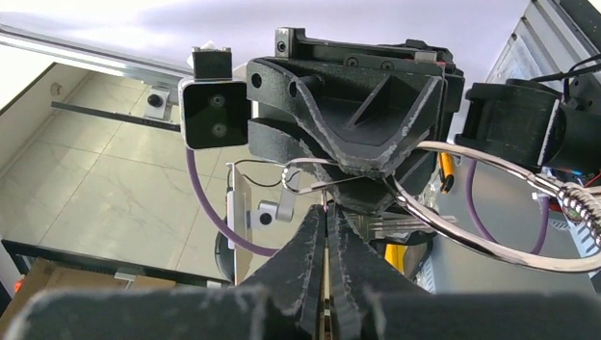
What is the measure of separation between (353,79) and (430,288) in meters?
0.654

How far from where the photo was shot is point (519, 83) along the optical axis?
0.362 m

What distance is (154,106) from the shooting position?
77.1 cm

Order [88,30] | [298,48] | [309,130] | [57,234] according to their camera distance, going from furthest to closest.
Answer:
1. [57,234]
2. [88,30]
3. [298,48]
4. [309,130]

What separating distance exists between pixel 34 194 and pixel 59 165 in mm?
255

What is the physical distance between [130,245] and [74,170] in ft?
2.494

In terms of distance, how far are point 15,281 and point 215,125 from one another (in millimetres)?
3247

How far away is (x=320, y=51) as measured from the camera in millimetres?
225

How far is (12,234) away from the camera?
2.688 meters

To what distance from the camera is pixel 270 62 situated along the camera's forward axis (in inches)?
8.65

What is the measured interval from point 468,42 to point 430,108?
563 millimetres

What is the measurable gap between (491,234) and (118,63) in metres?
0.686

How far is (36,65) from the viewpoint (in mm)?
2944

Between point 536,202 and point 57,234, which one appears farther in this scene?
point 57,234

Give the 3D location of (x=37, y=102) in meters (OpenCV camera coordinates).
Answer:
(-1.877, -0.485, 3.094)

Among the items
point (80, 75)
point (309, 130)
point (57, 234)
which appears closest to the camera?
point (309, 130)

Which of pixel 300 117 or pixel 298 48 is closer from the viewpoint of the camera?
pixel 300 117

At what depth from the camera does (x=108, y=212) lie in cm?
280.0

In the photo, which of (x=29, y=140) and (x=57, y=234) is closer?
(x=57, y=234)

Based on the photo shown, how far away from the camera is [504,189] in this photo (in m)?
0.568

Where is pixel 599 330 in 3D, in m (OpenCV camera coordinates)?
(0.022, 0.012, 0.030)

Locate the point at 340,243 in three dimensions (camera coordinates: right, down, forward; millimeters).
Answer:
(10, 18, 103)

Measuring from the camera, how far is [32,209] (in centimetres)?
279.3
